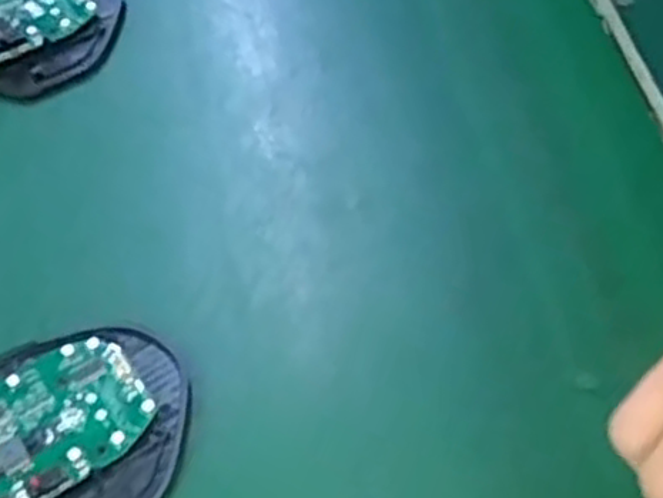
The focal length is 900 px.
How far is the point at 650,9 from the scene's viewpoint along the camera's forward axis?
37.8 cm

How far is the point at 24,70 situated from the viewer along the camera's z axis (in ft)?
1.262

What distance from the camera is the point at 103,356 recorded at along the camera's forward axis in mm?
302

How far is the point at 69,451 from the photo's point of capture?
0.929ft

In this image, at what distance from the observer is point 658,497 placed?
213 mm

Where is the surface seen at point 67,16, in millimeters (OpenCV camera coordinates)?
(-112, -99, 397)

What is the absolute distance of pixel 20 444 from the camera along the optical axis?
285 mm

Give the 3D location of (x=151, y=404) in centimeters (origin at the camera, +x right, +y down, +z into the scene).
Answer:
(-5.7, 5.0, 29.1)

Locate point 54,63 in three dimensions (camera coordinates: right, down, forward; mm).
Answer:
(-115, -77, 388)

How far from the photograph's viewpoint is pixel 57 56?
1.275 ft

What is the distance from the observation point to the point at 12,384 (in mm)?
298

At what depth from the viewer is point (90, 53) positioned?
391 mm

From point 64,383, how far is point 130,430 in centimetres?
2.9

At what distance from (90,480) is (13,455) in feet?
0.083
